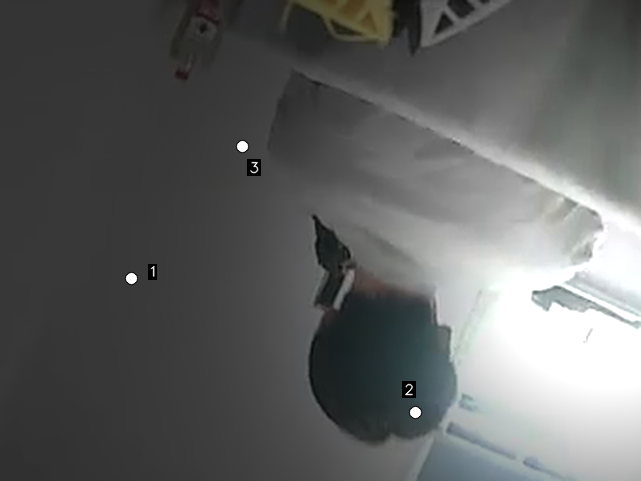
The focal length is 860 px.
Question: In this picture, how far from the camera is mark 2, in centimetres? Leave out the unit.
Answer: 113

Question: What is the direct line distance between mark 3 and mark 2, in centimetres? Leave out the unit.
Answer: 108

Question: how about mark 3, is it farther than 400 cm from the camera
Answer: No

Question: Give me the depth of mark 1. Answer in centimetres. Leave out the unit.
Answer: 208

